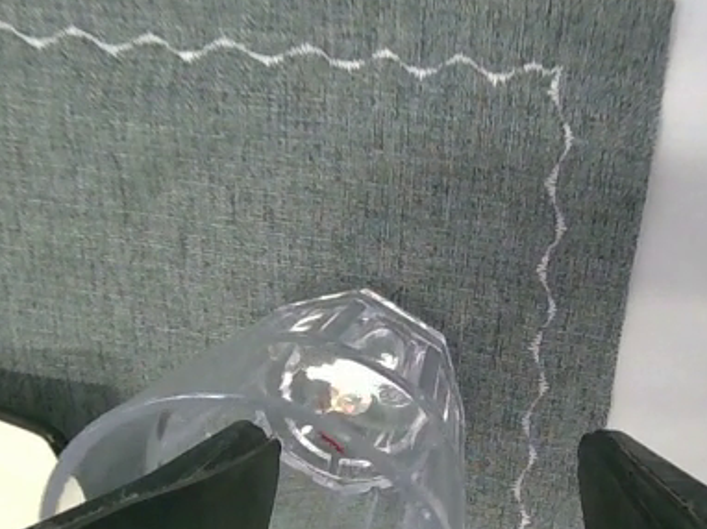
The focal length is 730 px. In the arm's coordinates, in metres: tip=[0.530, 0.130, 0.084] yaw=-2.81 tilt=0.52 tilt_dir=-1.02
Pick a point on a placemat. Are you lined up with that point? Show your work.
Placemat: pixel (121, 154)
Going straight down, the gripper lands at: (453, 337)
Offset right in the image ≈ -0.093 m
Offset up in the image ≈ 0.049 m
Image right, in the arm's axes = (cos(yaw), sin(yaw)) = (cos(-2.81), sin(-2.81)) = (-0.946, -0.326)
Image up, in the arm's axes = (-sin(yaw), cos(yaw)) = (0.326, -0.946)
Move = offset right × image right + offset up × image up = -0.093 × (-0.946, -0.326) + 0.049 × (0.326, -0.946) = (0.104, -0.016) m
Goal = tip + move = (0.530, 0.130) + (0.104, -0.016) = (0.634, 0.114) m
Length of the move = √(0.104² + (-0.016)²) = 0.105 m
Lined up (within 0.02 m)? 0.105 ≥ 0.02, so no
